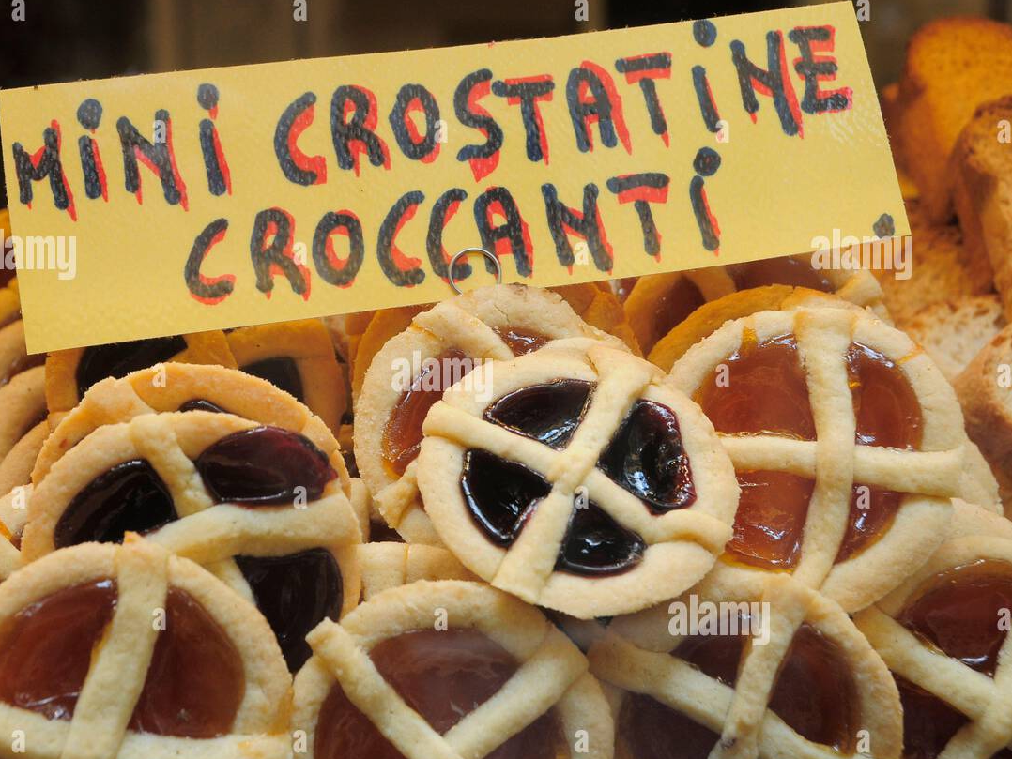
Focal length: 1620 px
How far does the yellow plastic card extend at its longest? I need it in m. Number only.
0.213
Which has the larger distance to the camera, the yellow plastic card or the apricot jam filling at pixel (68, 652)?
yellow plastic card
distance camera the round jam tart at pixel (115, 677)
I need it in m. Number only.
0.304
